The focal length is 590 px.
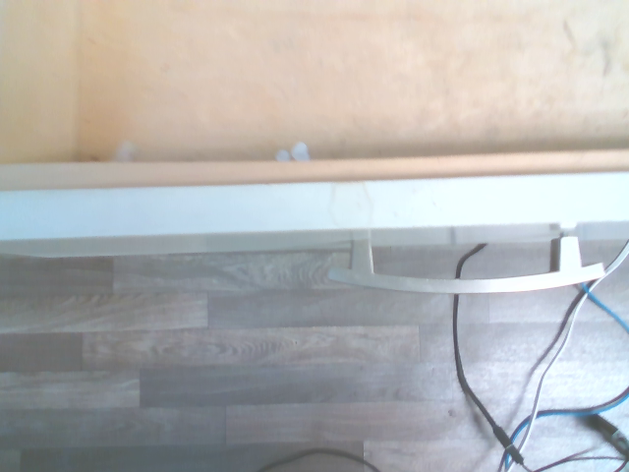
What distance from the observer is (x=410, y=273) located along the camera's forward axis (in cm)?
104.5

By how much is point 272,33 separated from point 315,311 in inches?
28.85

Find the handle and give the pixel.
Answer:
(462,283)

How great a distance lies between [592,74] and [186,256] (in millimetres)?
808

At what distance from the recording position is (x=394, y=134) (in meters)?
0.36

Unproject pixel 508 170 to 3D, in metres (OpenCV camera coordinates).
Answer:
(0.084, -0.026, 0.260)

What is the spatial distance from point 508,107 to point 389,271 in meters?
0.70

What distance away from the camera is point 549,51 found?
363 mm

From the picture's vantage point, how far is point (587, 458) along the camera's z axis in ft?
3.36

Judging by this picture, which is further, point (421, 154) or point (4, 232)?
point (421, 154)

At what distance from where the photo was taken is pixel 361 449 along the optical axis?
1.03 m

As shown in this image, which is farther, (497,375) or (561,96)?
(497,375)

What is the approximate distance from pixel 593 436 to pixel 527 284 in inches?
34.52

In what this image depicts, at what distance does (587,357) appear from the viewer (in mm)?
1036

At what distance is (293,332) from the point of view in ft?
3.43

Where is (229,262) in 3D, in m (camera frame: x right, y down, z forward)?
(-0.153, 0.054, 1.052)

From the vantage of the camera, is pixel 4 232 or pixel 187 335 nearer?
pixel 4 232

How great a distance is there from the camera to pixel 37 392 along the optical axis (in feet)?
3.44
